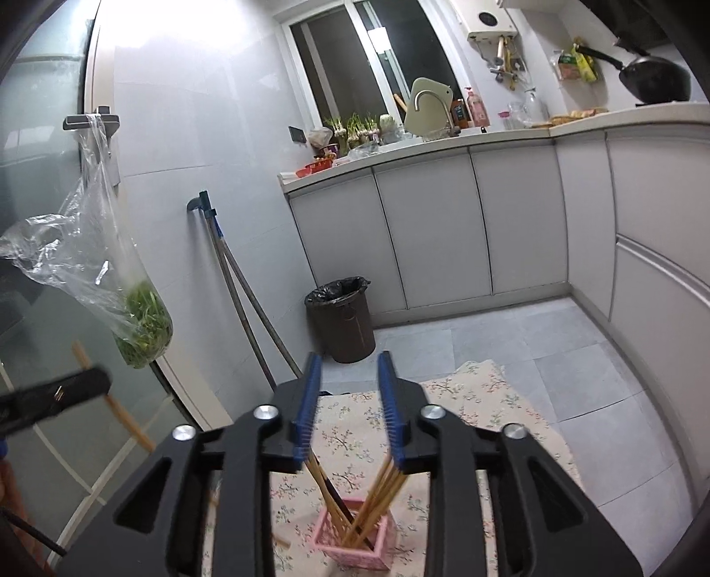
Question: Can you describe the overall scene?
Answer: This is a kitchen with pale cabinets, a window above the counter and a grey tiled floor. A dark trash bin stands by the cabinets, and a plastic bag of greens hangs on the left. In front, a gripper is over a pink basket holding sticks on a patterned cloth.

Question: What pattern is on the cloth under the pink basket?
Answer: It has a floral pattern with small flowers and branches on a pale background.

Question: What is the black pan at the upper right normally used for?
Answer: It is normally used for cooking food on a stove.

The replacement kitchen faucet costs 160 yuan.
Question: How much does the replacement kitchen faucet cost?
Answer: 160 yuan

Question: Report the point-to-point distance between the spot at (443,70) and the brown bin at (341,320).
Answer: Roughly 170.6 centimeters in a straight line.

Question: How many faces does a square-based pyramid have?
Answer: Five faces

